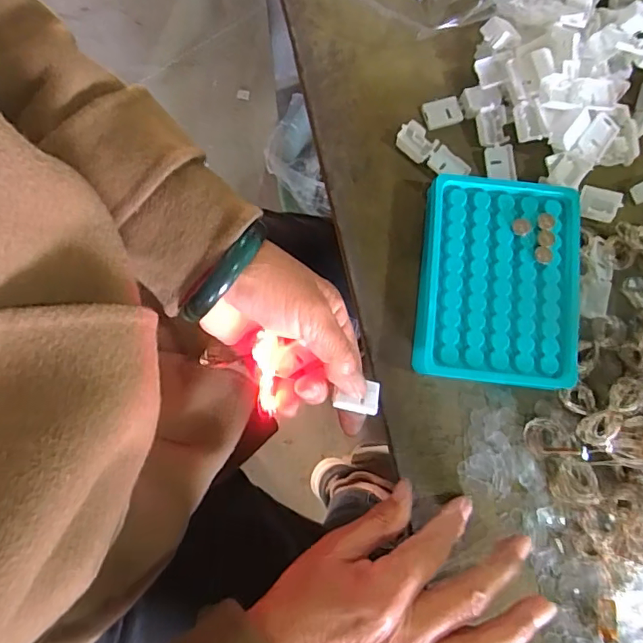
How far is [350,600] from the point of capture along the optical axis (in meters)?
0.268

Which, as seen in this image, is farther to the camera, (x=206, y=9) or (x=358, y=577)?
(x=206, y=9)

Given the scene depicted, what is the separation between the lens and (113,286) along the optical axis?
0.718 ft

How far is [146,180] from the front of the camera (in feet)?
0.841

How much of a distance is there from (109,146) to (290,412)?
0.169 meters

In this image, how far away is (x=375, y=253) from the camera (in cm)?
34.8

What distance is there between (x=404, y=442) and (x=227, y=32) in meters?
1.116

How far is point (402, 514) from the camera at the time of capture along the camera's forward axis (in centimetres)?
29.8

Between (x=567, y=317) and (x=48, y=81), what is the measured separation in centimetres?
31.5

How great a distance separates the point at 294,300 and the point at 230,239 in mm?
47

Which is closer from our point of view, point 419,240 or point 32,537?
point 32,537

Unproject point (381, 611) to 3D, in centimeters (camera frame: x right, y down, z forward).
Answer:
(3.0, 14.7, 25.8)

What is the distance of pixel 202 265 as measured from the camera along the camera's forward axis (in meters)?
0.267

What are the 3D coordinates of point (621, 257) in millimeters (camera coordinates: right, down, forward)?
(202, -43, 341)

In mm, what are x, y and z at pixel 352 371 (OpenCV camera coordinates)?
(18, 28, 289)

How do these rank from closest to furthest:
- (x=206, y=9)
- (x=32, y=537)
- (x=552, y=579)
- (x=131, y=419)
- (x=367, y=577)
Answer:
1. (x=32, y=537)
2. (x=131, y=419)
3. (x=367, y=577)
4. (x=552, y=579)
5. (x=206, y=9)

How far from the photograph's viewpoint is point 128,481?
22.8cm

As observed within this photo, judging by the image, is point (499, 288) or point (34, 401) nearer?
point (34, 401)

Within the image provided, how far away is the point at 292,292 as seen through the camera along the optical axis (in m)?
0.270

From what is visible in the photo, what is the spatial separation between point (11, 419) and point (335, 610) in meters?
0.191

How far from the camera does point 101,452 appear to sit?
0.608 ft

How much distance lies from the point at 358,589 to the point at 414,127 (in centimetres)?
29.2

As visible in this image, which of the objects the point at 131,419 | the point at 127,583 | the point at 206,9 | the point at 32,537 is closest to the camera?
the point at 32,537
